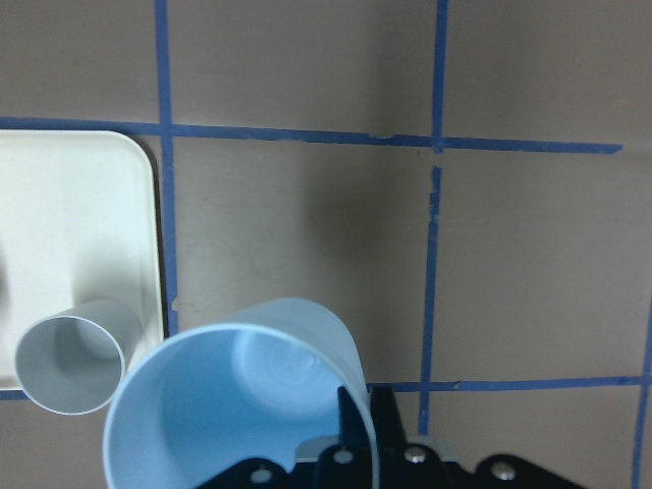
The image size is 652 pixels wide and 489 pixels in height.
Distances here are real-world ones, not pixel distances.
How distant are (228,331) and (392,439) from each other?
0.364 feet

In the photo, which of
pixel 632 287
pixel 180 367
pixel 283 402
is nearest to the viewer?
pixel 180 367

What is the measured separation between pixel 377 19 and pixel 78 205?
0.992ft

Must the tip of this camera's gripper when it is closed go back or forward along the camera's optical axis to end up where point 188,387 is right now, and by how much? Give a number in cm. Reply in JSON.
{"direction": "forward", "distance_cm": 2.9}

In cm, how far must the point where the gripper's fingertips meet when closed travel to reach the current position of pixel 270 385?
7.3

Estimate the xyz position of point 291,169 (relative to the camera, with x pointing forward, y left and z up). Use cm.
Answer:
(42.2, 3.3, 6.9)

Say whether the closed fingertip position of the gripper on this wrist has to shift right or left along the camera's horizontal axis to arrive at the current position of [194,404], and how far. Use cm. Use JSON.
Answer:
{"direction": "left", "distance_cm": 6.6}

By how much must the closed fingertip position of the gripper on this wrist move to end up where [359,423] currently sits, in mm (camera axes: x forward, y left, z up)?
(-28, 4, 8)

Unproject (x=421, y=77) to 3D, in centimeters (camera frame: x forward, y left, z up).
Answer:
(42.2, -8.3, 15.1)

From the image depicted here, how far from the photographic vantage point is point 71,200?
402 mm

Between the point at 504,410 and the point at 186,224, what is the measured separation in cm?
36.6

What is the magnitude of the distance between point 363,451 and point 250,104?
1.142 feet

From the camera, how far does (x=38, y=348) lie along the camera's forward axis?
0.358 metres

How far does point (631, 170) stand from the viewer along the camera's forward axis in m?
0.461

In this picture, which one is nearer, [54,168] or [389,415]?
[389,415]

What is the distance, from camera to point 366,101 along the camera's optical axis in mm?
420

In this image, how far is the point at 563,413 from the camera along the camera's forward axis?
1.625 feet

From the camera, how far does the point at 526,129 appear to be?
0.441 m

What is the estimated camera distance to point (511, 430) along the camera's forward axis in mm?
491

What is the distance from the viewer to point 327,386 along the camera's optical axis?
8.61 inches

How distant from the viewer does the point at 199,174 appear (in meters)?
0.413

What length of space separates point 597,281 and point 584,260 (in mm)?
28

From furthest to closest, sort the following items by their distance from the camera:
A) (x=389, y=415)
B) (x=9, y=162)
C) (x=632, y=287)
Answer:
(x=632, y=287)
(x=9, y=162)
(x=389, y=415)

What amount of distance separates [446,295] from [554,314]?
11.6 centimetres

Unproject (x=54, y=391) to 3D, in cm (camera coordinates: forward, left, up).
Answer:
(35.9, 20.9, -11.1)

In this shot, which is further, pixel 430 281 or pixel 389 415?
pixel 430 281

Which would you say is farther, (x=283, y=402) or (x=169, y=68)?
(x=169, y=68)
